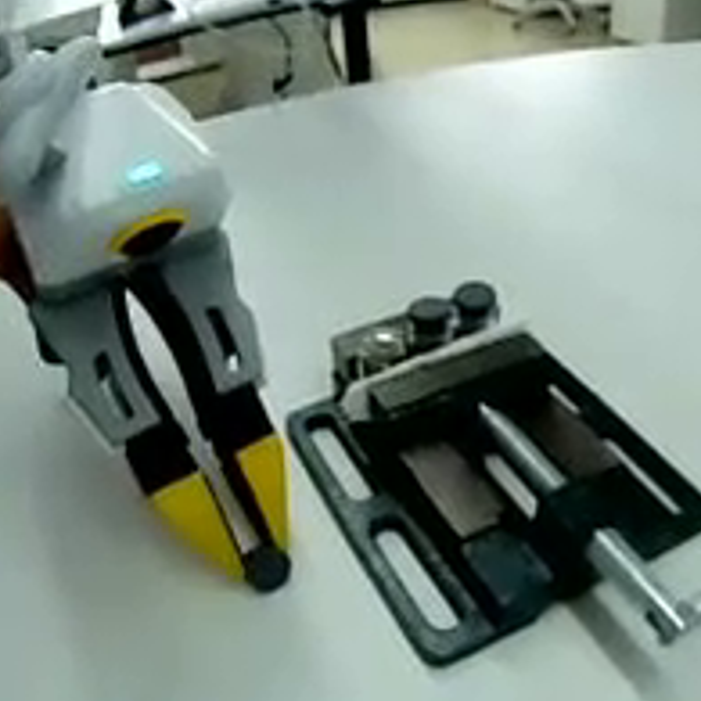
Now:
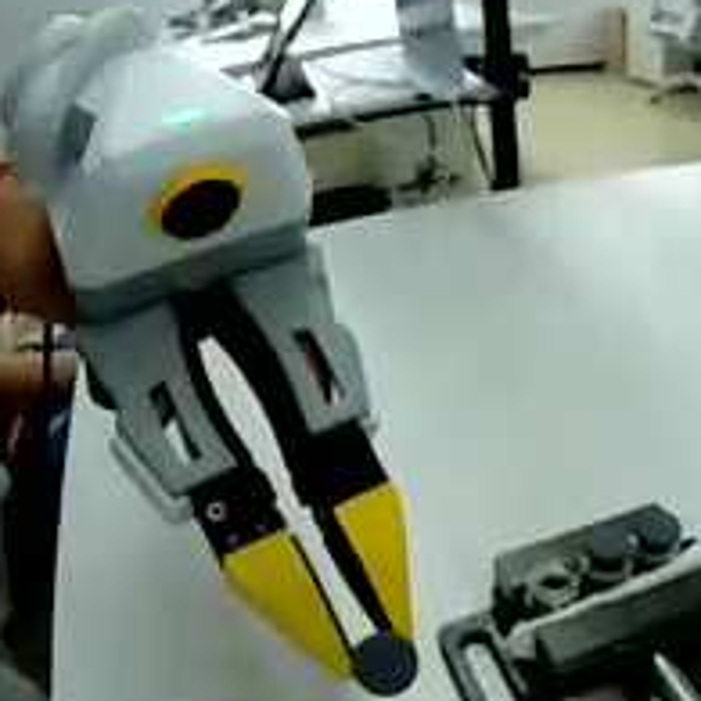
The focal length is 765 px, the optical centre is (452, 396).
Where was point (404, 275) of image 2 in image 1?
[261, 161]
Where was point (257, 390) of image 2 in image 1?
moved
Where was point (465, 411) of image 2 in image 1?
[312, 254]
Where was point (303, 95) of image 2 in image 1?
[164, 10]
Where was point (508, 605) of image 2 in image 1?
[344, 379]
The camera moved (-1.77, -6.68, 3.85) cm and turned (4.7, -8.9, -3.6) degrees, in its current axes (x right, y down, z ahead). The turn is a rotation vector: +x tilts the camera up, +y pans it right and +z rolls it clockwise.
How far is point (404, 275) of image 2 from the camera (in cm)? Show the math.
Same point in image 1: (261, 161)
Lens distortion: too large to triangulate
Depth ≈ 64.2 cm
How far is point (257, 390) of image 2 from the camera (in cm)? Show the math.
Same point in image 1: it moved, so can't triangulate
Depth ≈ 25.2 cm
